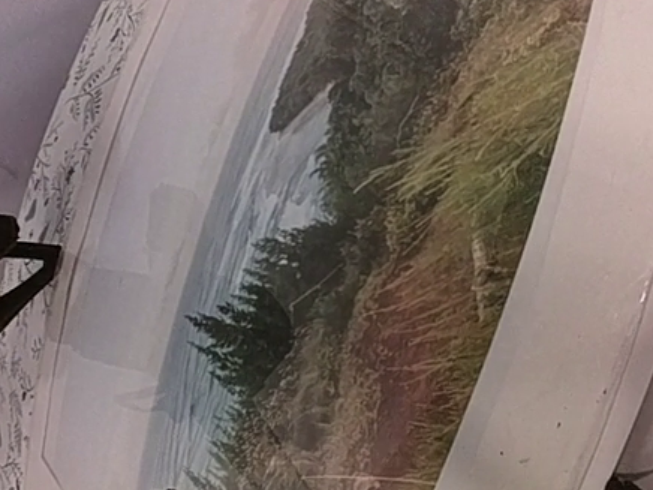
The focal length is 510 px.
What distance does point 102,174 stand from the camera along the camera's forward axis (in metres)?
0.295

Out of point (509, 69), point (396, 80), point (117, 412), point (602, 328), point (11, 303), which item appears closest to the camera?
point (602, 328)

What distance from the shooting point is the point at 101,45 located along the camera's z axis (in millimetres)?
378

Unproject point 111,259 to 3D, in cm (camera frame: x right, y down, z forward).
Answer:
(-11.5, 0.7, 25.7)

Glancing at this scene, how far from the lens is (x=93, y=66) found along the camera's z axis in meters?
0.375

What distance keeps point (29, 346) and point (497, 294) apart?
36.1 cm

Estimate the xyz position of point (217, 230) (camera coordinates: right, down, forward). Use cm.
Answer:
(-4.1, -0.6, 19.2)

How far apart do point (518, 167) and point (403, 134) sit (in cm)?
3.8

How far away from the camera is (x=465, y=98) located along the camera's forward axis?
131 millimetres

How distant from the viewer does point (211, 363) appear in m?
0.178

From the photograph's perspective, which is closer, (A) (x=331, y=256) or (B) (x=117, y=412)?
(A) (x=331, y=256)

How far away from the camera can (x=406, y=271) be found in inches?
5.18

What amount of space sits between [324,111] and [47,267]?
23.5cm

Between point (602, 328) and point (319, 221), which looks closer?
point (602, 328)

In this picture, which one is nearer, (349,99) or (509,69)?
(509,69)

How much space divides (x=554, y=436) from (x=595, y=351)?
2.1 centimetres

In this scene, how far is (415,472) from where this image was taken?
0.381ft

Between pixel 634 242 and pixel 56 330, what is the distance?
0.325 meters

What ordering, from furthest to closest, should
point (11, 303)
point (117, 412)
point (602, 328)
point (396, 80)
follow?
point (11, 303) > point (117, 412) > point (396, 80) > point (602, 328)

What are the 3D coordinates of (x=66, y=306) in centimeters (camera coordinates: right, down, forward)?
(-16.4, 3.7, 29.3)

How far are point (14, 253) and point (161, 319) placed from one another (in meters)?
0.165

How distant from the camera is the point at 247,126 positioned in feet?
0.641

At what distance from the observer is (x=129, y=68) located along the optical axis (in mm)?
311
